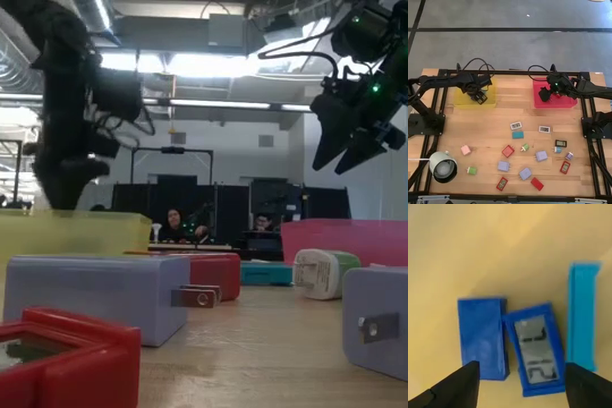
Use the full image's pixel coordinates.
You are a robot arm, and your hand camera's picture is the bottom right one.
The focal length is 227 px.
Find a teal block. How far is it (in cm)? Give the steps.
Location: (582, 316)
Edges: (567, 315), (594, 316)
Apparent size = √((594 - 567)² + (316 - 315)²) = 27 px
Physical size ≈ 1.5 cm
Distance from the camera = focal length · physical size / apparent size = 227 · 1.5 / 27 = 12.6 cm
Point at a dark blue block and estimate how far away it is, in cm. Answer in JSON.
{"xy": [482, 337], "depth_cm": 16.5}
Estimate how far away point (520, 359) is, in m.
0.16
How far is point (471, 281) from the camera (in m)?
0.18
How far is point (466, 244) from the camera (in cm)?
17.9
